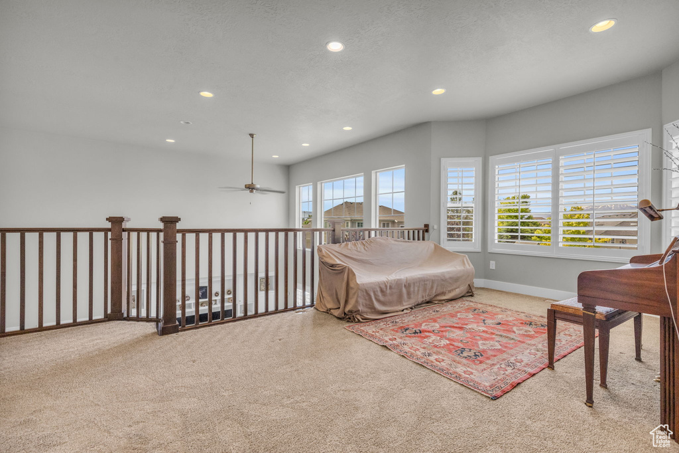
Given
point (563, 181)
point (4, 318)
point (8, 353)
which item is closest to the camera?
point (8, 353)

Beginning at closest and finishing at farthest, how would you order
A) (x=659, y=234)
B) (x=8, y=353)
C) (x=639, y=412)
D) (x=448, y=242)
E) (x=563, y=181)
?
(x=639, y=412)
(x=8, y=353)
(x=659, y=234)
(x=563, y=181)
(x=448, y=242)

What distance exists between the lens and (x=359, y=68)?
3248 millimetres

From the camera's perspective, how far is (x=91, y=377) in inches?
78.5

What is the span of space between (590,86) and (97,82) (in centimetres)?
571

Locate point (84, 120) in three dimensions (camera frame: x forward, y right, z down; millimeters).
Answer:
(4797, -3956, -1641)

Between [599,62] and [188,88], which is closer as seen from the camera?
[599,62]

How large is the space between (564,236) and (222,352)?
4252mm

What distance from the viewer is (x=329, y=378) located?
2006 millimetres

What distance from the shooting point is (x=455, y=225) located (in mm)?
4895

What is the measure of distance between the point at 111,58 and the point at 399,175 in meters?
4.33

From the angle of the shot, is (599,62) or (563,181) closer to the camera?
(599,62)

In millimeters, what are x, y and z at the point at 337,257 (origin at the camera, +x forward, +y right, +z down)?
(3658, -27, 365)

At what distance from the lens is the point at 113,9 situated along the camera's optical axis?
92.0 inches

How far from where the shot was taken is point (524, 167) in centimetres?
439

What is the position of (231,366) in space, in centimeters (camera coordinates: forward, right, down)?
(216, -75, 98)

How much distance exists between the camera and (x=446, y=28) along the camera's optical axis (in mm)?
2580

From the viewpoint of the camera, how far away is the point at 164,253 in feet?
9.19

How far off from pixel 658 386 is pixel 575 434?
0.89 metres

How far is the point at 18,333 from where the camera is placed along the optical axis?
2693mm

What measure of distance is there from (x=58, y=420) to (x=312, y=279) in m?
2.68

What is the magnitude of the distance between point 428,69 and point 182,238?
303 centimetres

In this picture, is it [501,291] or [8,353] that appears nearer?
[8,353]
